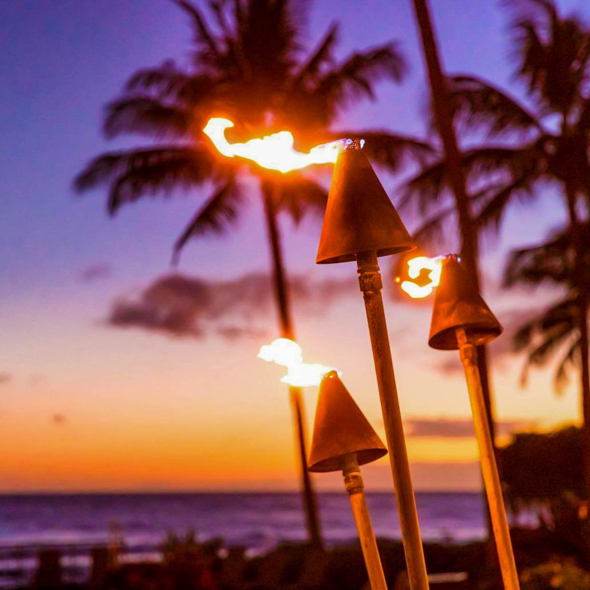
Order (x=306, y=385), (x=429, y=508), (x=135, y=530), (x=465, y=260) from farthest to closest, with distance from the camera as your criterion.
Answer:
(x=429, y=508) → (x=135, y=530) → (x=465, y=260) → (x=306, y=385)

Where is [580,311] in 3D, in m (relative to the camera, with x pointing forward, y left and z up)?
(17.20, -5.94, -0.34)

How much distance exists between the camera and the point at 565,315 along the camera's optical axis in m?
26.2

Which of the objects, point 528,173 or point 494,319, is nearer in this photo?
point 494,319

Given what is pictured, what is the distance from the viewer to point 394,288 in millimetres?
11141

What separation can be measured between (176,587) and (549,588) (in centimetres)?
446

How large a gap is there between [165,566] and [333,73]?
11.0m

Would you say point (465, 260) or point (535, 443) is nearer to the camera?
point (465, 260)

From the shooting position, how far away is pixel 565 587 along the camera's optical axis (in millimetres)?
6668

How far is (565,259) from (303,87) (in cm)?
1010

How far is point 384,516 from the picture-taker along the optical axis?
66250 mm

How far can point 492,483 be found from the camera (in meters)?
2.93

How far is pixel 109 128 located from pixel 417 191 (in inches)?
272

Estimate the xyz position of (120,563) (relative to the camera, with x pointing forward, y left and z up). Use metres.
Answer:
(13.44, 2.83, -4.36)

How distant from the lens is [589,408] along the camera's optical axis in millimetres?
15422

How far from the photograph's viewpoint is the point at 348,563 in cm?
1228

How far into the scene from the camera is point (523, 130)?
1506 centimetres

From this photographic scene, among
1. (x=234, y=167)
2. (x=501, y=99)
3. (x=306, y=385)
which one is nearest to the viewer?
(x=306, y=385)

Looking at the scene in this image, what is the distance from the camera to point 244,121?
2.74 meters

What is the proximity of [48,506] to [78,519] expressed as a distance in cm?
1114

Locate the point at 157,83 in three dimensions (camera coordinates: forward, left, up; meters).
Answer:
(17.41, 2.89, 4.44)

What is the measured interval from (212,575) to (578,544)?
4.78 m

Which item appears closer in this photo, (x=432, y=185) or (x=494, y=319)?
(x=494, y=319)
